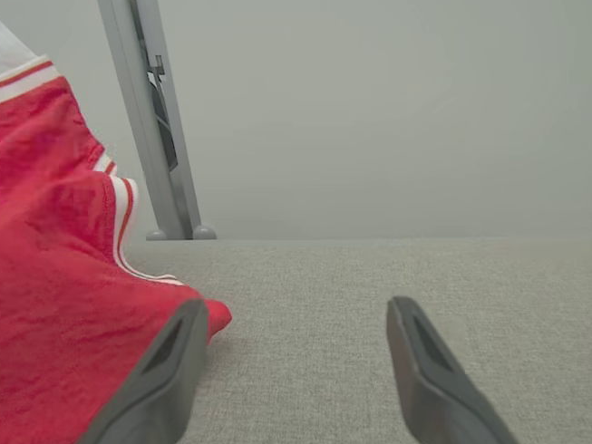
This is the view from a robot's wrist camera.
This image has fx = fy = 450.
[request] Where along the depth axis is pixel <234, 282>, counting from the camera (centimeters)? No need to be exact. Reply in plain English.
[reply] Along the camera's viewing axis, pixel <234, 282> is 34 centimeters out.
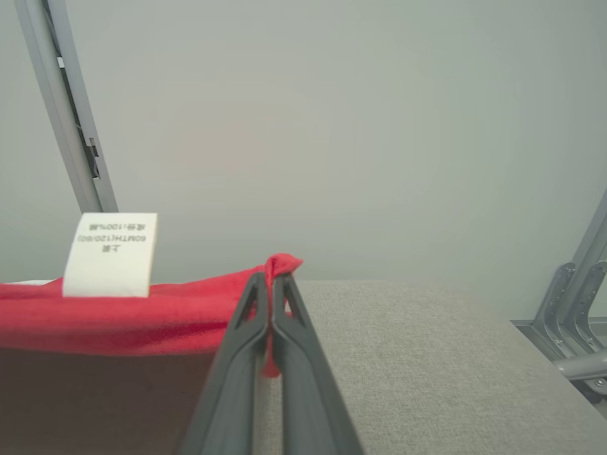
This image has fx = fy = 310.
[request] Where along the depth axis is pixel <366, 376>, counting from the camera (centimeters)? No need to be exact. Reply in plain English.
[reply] Along the camera's viewing axis, pixel <366, 376> is 25 centimeters out.
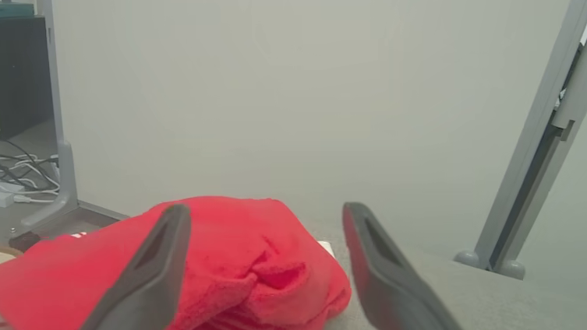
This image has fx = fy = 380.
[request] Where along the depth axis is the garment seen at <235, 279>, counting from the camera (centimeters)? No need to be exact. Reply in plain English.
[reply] Along the camera's viewing axis, the garment seen at <235, 279> is 18 centimeters out.
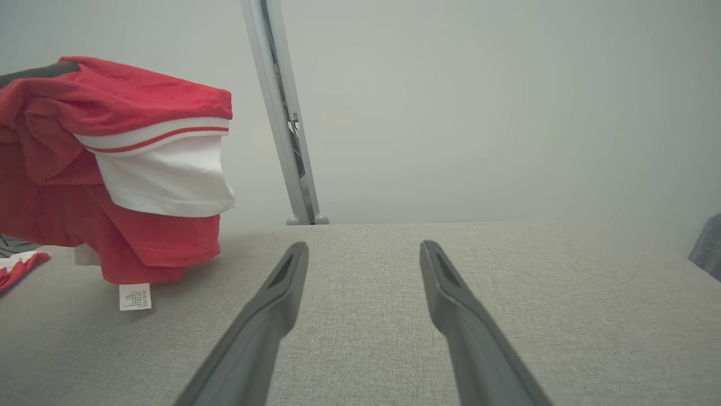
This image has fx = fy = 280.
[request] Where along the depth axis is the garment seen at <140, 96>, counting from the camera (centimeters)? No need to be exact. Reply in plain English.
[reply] Along the camera's viewing axis, the garment seen at <140, 96> is 23 centimeters out.
